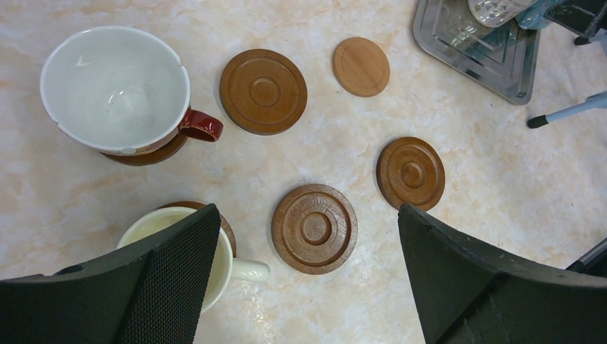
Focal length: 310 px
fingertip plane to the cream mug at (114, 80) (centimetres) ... 18.7
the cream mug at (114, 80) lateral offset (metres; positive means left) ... 0.196
